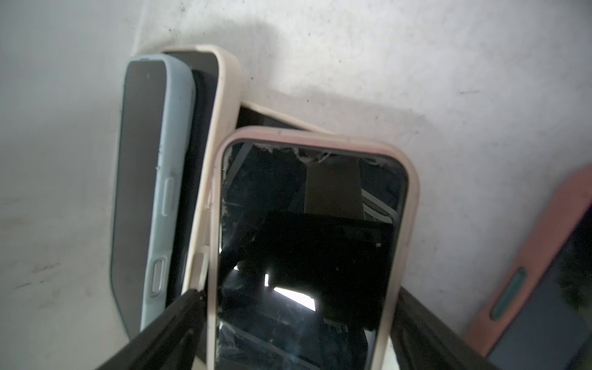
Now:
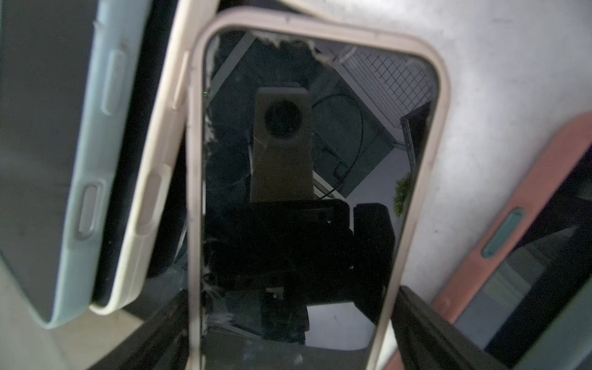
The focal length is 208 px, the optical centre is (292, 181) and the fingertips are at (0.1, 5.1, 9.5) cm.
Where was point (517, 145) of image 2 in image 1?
[515, 204]
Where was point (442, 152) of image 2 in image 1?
[432, 215]
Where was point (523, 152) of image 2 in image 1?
[523, 212]
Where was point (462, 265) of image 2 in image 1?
[476, 329]
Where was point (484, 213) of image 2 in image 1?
[490, 273]
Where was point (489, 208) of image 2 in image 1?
[495, 268]
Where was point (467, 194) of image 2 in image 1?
[468, 254]
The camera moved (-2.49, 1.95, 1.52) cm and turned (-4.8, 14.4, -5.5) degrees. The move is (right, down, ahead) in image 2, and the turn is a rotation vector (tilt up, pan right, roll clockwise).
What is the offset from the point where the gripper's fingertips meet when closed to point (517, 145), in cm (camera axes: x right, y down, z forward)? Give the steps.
In image 1: (515, 204)
Lens distortion: small
With the camera's turn undone = (515, 204) rotated by (4.8, -14.4, 5.5) degrees = (422, 199)
Disparity in x = 422 - 517 = -95 px
Pixels from centre = 422 - 292 = 130 px
Depth = (focal length * move right - pixels from centre * move ahead) / disparity = (208 * (-2.49) - 130 * 1.52) / (-95) = (-517.92 - 197.6) / (-95) = -715.52 / (-95) = 7.5 cm
Right of the camera = (x - centre x) * depth / focal length = (517 - 292) * 7.5 / 208 = 8.1 cm
Down from the camera = (y - centre y) * depth / focal length = (145 - 181) * 7.5 / 208 = -1.3 cm
Offset = (right, down, depth) - fingertips = (8.1, -1.3, 7.5) - (0.1, 5.1, 9.5) = (8.0, -6.4, -2.0) cm
Between the fingers? no
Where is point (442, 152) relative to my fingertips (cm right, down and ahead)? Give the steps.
In image 1: (432, 215)
Lens distortion: small
With the camera's turn undone = (432, 215) rotated by (4.8, -14.4, 5.5) degrees = (362, 204)
Disparity in x = 362 - 442 = -80 px
Pixels from centre = 362 - 292 = 70 px
Depth = (focal length * move right - pixels from centre * move ahead) / disparity = (208 * (-2.49) - 70 * 1.52) / (-80) = (-517.92 - 106.4) / (-80) = -624.32 / (-80) = 7.8 cm
Right of the camera = (x - centre x) * depth / focal length = (442 - 292) * 7.8 / 208 = 5.6 cm
Down from the camera = (y - centre y) * depth / focal length = (152 - 181) * 7.8 / 208 = -1.1 cm
Offset = (right, down, depth) - fingertips = (5.6, -1.1, 7.8) - (0.1, 5.1, 9.5) = (5.5, -6.2, -1.7) cm
Between the fingers? no
